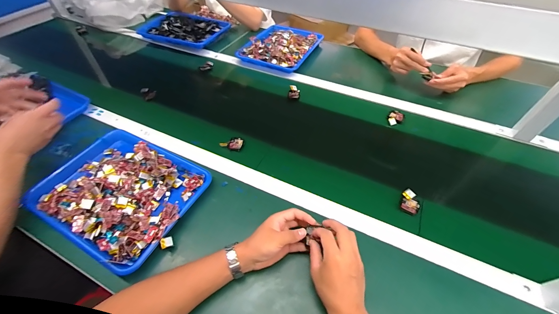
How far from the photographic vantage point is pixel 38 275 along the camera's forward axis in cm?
54.9

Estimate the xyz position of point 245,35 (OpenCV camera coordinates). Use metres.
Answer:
(-0.144, -0.511, 1.030)

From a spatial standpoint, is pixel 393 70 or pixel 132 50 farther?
pixel 132 50

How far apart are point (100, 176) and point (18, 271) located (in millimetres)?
261

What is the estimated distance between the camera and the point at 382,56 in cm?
85.6

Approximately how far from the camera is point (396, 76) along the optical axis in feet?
2.88

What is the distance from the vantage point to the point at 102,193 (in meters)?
0.50

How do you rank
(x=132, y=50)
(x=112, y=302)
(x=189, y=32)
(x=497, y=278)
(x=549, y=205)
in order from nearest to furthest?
(x=112, y=302) < (x=497, y=278) < (x=549, y=205) < (x=189, y=32) < (x=132, y=50)

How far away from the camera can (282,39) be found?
37.68 inches

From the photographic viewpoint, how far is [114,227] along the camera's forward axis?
46.9 cm

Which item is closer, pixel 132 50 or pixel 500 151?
pixel 500 151

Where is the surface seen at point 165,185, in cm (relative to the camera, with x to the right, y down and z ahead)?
(-24.9, 6.3, 53.4)

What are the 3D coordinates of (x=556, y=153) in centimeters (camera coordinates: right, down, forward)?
(68.7, -1.0, 60.8)

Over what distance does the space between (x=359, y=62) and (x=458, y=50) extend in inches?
13.24

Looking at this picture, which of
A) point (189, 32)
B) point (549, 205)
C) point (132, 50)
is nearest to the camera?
point (549, 205)

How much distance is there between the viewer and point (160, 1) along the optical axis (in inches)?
45.15

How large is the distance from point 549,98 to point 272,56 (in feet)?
2.46

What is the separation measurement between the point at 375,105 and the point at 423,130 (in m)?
0.15

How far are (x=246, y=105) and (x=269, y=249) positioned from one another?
2.984 feet

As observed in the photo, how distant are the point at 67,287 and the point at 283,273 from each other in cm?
55.1

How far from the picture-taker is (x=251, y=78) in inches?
49.12

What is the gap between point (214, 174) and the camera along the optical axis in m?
0.56

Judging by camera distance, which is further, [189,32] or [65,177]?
[189,32]
